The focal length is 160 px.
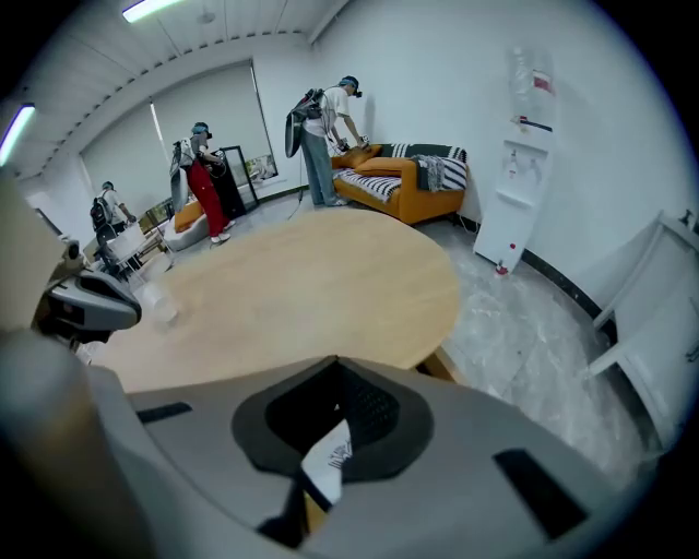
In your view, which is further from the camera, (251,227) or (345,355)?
(251,227)

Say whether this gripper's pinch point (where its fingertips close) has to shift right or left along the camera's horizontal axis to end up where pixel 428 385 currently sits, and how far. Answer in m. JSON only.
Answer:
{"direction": "right", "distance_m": 0.048}

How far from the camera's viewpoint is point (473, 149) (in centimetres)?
83.9

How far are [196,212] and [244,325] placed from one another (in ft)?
8.78

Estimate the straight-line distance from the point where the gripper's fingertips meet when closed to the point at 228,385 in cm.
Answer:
6.5

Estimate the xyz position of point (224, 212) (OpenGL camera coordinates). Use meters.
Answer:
(-1.790, 1.036, -2.135)

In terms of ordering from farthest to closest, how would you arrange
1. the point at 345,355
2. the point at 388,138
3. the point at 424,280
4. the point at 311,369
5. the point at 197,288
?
the point at 388,138 → the point at 197,288 → the point at 424,280 → the point at 345,355 → the point at 311,369

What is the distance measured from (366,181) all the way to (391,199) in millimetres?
346

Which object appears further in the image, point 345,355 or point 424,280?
point 424,280

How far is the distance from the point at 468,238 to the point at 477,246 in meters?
0.24

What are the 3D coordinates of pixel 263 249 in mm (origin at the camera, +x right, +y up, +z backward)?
(-184, 72, -372)

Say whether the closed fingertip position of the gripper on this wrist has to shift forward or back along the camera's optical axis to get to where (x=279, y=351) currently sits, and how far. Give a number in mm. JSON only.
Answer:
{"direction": "forward", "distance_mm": 77}

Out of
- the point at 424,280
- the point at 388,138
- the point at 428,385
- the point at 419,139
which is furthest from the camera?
the point at 388,138

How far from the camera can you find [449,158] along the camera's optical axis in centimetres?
86.0

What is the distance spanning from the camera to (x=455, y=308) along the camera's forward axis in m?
0.19

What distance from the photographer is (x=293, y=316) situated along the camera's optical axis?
220 mm

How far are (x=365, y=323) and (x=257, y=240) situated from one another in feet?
1.22

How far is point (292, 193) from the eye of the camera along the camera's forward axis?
276.4 centimetres

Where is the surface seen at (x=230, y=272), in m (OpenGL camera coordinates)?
(-0.238, 0.015, -0.320)

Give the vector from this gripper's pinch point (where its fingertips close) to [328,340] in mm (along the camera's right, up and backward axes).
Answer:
(-8, -19, -82)

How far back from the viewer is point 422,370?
228 mm

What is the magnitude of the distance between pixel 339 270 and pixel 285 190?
3.07 metres

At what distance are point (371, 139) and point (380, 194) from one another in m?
1.31

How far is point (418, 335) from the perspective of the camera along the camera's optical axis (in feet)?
0.58

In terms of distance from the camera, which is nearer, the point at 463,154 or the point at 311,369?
the point at 311,369

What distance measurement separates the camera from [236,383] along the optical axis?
0.06 metres

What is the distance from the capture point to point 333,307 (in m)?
0.22
